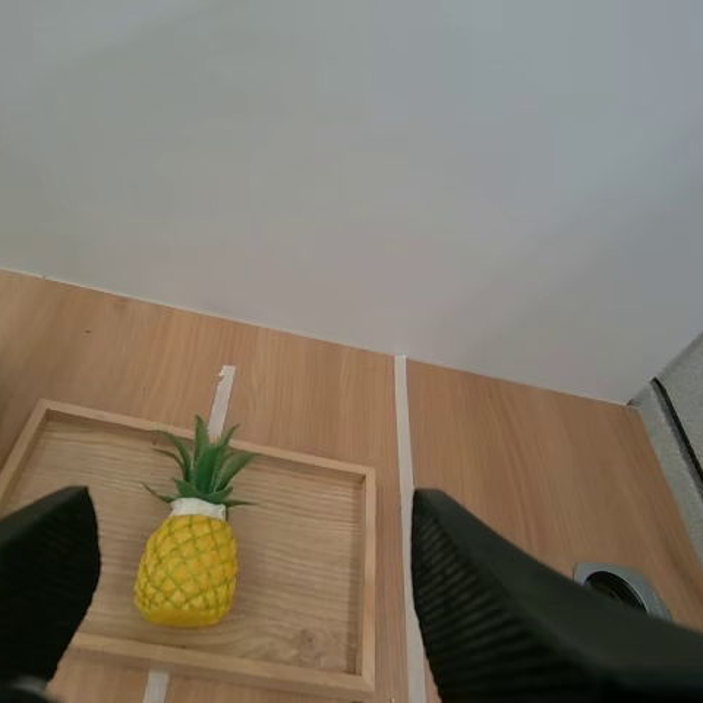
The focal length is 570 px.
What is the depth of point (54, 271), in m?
0.525
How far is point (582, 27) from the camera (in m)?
0.346
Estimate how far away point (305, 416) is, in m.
0.496
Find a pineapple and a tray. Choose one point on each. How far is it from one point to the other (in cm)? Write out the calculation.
Pineapple: pixel (186, 582), depth: about 31.9 cm
Tray: pixel (296, 633), depth: about 36.7 cm
Gap across the image: about 8.0 cm
Depth gap = 36.7 - 31.9 = 4.8 cm
Distance = sqrt(gap across the image^2 + depth gap^2) = sqrt(8.0^2 + 4.8^2) = 9.3 cm
